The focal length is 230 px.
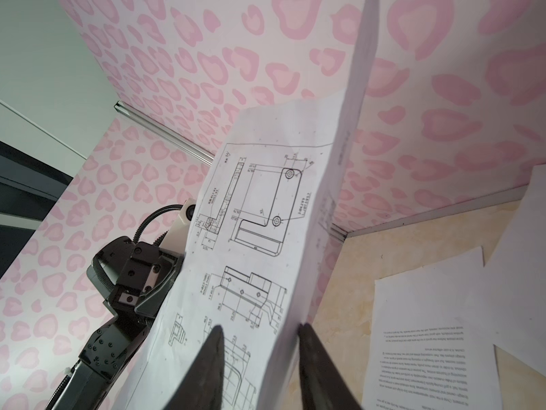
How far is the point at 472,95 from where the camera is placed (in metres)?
0.27

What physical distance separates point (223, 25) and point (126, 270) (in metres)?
0.36

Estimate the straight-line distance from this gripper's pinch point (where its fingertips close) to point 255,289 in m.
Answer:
0.04

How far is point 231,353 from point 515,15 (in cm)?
33.3

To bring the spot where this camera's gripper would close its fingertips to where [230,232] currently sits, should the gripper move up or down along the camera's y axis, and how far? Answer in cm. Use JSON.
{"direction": "up", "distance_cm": 3.2}

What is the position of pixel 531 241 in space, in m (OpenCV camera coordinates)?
(0.292, 0.038, 0.278)

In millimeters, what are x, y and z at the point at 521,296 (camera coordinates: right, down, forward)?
(264, 91, 260)

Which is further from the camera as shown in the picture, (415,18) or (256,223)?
(415,18)

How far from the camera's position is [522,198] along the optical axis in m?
0.32

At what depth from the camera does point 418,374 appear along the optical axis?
1.060 ft

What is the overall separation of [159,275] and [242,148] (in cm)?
16.1

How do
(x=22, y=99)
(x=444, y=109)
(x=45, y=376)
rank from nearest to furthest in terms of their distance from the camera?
(x=444, y=109) → (x=45, y=376) → (x=22, y=99)

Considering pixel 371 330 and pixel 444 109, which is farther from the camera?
pixel 371 330

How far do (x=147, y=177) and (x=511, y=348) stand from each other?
36.49 inches

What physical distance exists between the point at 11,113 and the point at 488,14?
2.30 meters

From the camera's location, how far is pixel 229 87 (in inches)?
18.97

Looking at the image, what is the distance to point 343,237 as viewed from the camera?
835 mm

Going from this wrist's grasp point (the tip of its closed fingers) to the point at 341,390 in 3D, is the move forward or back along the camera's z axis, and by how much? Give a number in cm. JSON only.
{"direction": "back", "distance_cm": 3.1}

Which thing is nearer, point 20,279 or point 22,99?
point 20,279

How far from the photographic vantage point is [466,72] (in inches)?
10.20

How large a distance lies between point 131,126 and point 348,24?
2.757 ft

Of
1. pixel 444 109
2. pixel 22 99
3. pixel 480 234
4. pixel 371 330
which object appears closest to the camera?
pixel 444 109

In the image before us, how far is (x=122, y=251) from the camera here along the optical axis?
1.023 ft

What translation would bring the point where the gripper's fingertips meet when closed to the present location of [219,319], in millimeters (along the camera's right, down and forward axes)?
(-30, 22, 60)

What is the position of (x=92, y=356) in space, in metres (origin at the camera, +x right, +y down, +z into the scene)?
(-0.245, 0.192, 0.295)

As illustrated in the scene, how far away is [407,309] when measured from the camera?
39.5cm

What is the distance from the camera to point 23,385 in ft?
2.06
